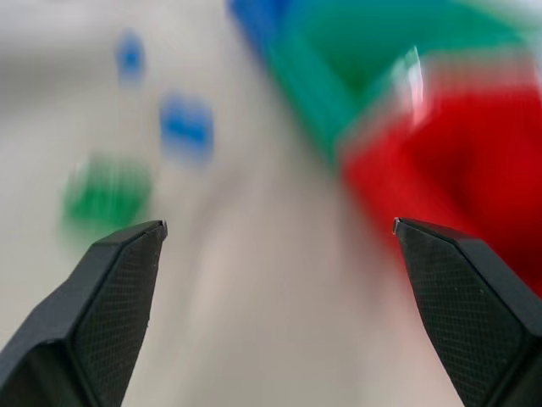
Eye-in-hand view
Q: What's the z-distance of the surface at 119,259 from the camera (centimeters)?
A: About 7.0 cm
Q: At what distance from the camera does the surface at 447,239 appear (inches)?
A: About 3.0 in
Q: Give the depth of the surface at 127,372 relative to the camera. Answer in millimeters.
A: About 72 mm
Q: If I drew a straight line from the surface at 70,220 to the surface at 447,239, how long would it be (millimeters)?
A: About 172 mm
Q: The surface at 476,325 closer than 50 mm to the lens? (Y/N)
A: N
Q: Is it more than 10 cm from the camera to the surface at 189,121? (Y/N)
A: Y
